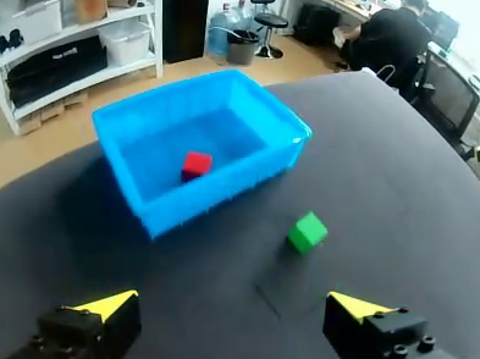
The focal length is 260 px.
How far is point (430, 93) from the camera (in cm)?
120.0
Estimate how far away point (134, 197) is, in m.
0.218
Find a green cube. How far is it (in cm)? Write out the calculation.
Position in the image: (308, 231)
Endpoints: (292, 248), (321, 219)
Size in pixels = sqrt((321 - 292)**2 + (248 - 219)**2) = 41 px
Real size ~ 4.7 cm
Depth = focal length * real size / size in pixels = 260 * 4.7 / 41 = 29.8 cm
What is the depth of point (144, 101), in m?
0.304
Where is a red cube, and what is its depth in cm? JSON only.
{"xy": [196, 164], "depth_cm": 29.5}
